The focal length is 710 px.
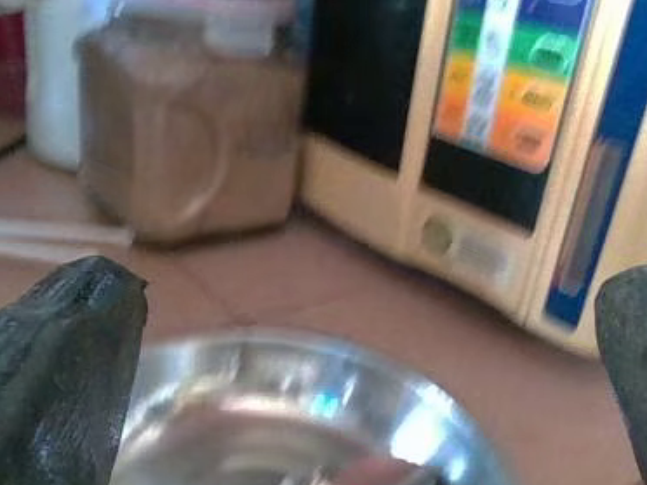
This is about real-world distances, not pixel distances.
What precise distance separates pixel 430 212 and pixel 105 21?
210 millimetres

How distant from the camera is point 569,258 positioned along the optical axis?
0.318 metres

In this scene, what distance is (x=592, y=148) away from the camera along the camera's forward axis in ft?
0.981

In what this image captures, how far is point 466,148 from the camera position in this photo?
0.347 meters

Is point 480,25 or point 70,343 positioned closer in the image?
point 70,343

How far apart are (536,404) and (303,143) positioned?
0.218m

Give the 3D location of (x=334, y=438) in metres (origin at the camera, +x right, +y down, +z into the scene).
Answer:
(0.004, 0.075, 0.262)

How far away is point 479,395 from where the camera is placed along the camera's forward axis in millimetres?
321

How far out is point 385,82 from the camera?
0.380m

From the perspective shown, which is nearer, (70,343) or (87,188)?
(70,343)

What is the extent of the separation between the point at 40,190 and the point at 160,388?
26.1 centimetres

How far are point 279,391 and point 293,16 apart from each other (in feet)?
0.763

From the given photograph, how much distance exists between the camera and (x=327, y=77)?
1.366 feet

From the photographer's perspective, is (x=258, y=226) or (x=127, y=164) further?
(x=258, y=226)

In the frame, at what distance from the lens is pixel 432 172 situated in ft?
1.203

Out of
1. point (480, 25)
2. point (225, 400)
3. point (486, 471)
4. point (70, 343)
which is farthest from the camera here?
point (480, 25)

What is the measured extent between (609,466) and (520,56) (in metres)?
0.185

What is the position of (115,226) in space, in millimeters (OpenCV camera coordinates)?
(-130, -10, 436)

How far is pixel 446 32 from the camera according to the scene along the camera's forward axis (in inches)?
13.50

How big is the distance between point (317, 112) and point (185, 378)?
213 mm

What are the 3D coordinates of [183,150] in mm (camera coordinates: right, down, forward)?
(-78, -51, 387)

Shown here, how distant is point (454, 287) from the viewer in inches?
16.35

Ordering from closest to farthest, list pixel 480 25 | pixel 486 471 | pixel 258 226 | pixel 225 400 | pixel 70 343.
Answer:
pixel 70 343, pixel 486 471, pixel 225 400, pixel 480 25, pixel 258 226
